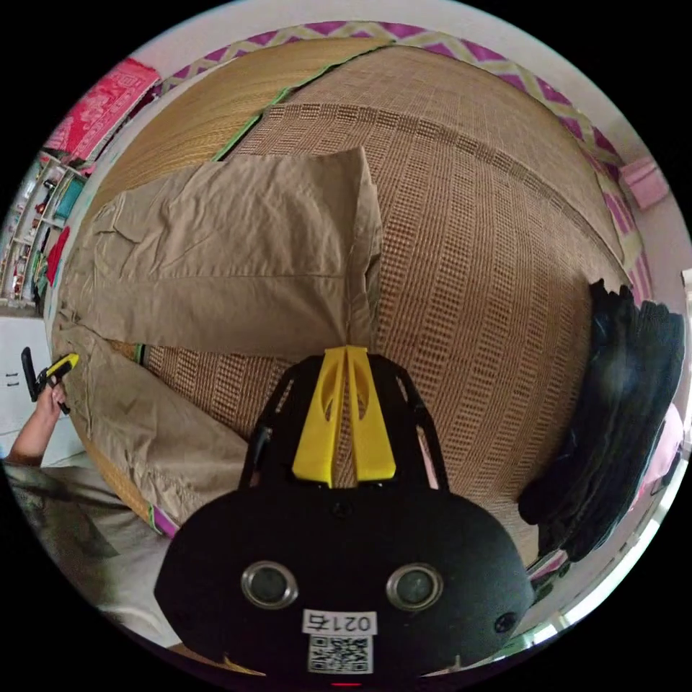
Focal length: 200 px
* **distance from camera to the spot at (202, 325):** 9 inches.
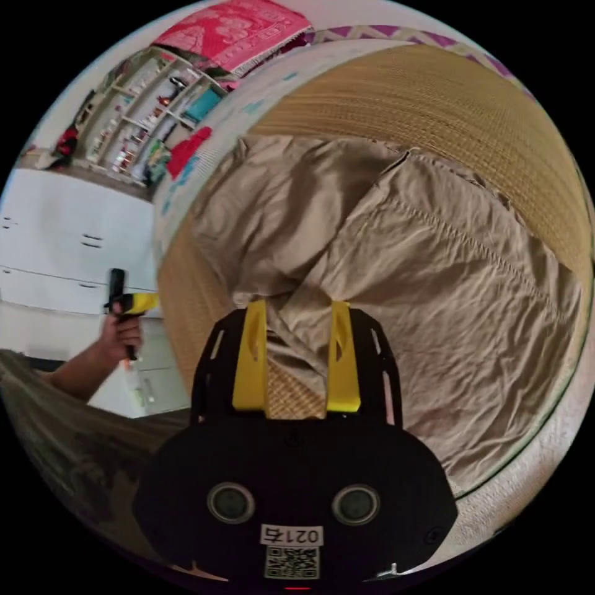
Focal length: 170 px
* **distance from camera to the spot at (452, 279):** 6 inches.
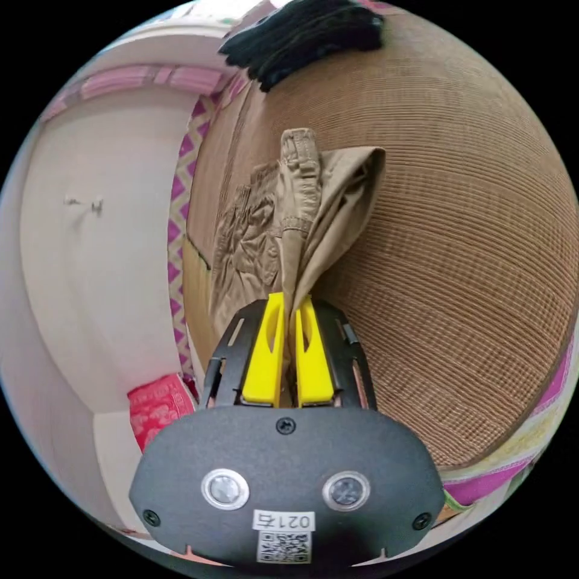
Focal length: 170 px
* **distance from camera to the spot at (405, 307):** 7 inches.
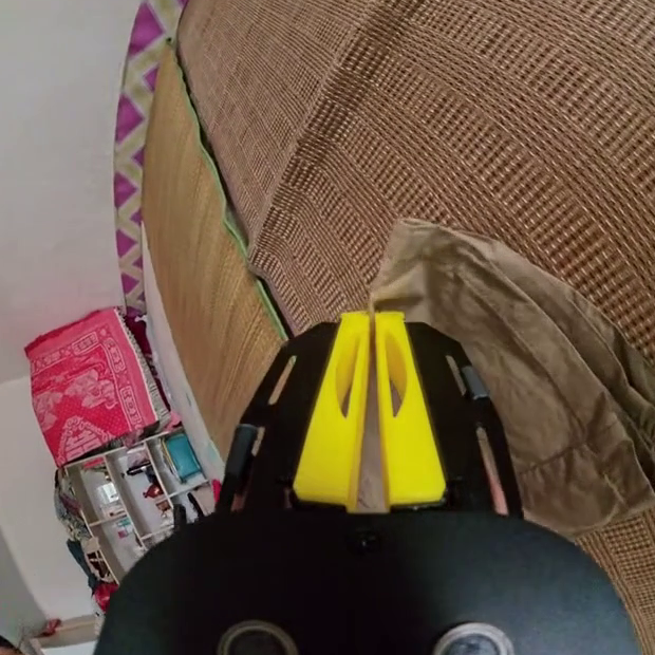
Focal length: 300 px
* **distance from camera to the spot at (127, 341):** 88 inches.
